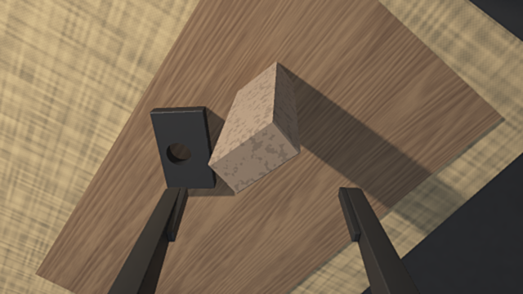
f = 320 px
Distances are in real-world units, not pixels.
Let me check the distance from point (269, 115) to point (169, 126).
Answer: 12.8cm
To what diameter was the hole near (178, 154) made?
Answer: 2.0cm
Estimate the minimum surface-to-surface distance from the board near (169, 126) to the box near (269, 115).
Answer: 2.8cm
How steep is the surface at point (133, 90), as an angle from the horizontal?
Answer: 0°
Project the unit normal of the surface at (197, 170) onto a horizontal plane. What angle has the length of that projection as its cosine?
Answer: 90°
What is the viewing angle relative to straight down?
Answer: 27°
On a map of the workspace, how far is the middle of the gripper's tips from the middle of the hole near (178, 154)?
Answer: 8.9cm
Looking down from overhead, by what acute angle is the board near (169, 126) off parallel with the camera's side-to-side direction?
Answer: 86°
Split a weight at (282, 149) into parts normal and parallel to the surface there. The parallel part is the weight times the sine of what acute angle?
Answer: 0°
